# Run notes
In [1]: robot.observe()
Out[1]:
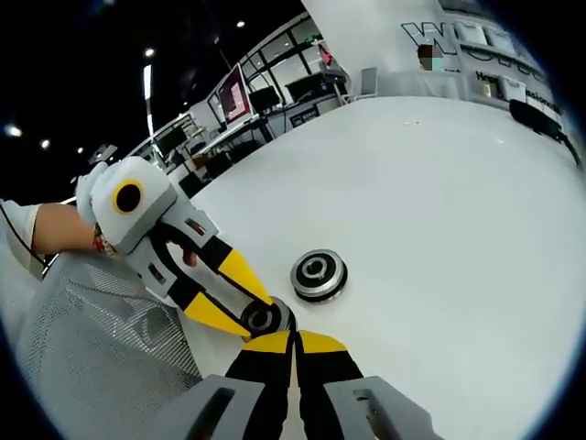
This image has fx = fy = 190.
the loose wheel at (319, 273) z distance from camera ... 14.0 cm
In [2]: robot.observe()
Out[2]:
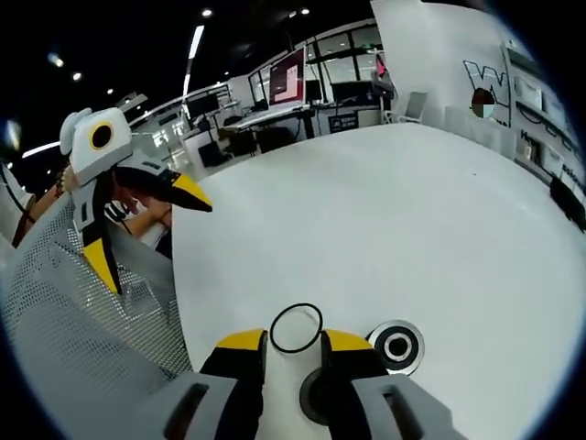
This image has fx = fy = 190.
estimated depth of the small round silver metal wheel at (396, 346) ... 9.7 cm
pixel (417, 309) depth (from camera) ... 13.1 cm
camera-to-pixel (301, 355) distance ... 12.4 cm
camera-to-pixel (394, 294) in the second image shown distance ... 14.7 cm
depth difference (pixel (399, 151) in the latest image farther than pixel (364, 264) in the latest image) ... 23.3 cm
